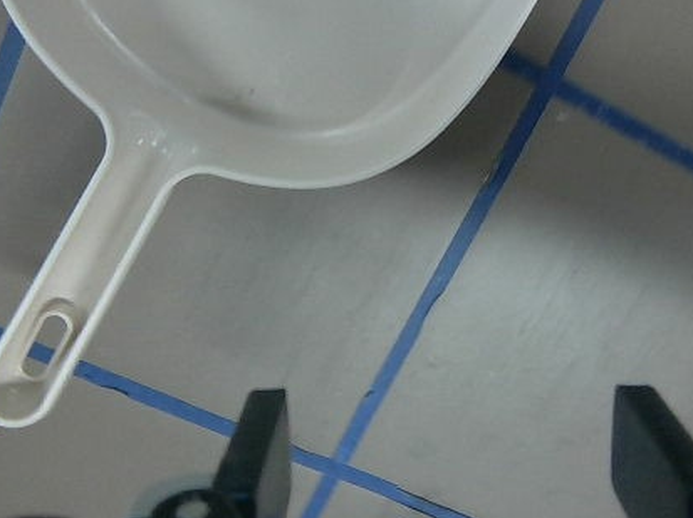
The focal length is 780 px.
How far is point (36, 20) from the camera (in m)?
0.338
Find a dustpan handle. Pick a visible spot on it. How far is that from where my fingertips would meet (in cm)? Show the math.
Where the fingertips would meet: pixel (452, 411), depth ~ 15.9 cm
Dustpan handle: pixel (104, 232), depth ~ 31.9 cm
Forward = object depth - fingertip depth = 31.9 - 15.9 = 16.0 cm
Right of the fingertips ~ -13.0 cm
Down from the fingertips ~ -3.4 cm
Distance = sqrt(forward**2 + right**2 + down**2) = sqrt(16.0**2 + (-13.0)**2 + (-3.4)**2) = 20.9 cm
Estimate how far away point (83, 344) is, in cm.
31.6
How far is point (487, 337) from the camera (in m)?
0.430
